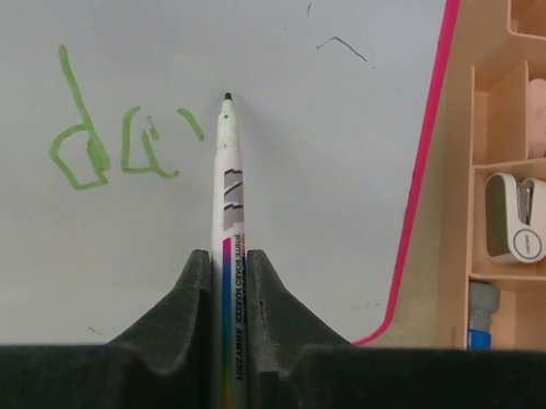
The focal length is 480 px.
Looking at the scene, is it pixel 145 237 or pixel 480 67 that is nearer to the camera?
pixel 145 237

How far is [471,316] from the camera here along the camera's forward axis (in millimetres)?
343

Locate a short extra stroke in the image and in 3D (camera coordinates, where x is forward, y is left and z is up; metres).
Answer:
(97, 155), at (0.196, 0.074, 0.020)

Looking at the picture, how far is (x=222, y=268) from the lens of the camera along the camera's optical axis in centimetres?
12.5

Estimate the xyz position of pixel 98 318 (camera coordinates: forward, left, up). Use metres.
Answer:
(0.256, 0.096, -0.062)

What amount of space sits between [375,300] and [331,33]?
174 mm

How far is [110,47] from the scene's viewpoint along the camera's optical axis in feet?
0.559

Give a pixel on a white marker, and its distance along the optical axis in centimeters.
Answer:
(227,180), 15.6 centimeters

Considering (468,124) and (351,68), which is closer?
(351,68)

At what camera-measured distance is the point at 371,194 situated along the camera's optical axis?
245mm

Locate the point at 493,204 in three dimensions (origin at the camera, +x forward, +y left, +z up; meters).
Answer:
(0.353, -0.156, 0.000)

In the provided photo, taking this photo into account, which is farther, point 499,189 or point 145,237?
point 499,189

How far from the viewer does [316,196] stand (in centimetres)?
23.7

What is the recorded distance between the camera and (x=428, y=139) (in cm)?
23.2

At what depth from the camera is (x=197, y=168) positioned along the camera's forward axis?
0.211m

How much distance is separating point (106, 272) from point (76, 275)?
0.048 ft

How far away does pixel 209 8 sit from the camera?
0.171m

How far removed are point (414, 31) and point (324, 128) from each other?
2.05 inches

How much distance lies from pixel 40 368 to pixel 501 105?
407mm
